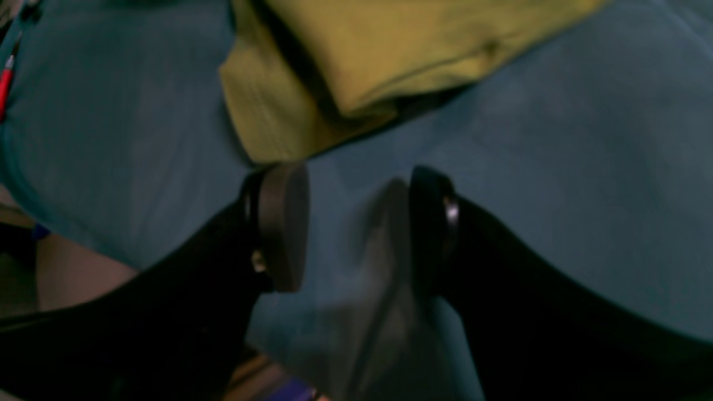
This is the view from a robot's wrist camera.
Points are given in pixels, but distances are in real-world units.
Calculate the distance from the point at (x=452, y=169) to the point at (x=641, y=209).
56 mm

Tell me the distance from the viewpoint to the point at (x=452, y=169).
115 mm

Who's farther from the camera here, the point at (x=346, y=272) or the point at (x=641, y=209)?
the point at (x=346, y=272)

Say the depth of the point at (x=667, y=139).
85 mm

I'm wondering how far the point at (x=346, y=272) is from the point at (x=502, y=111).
86 mm

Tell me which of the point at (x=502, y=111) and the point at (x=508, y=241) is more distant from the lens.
the point at (x=502, y=111)

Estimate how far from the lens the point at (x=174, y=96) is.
179 mm

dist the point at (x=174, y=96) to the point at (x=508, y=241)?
193 mm

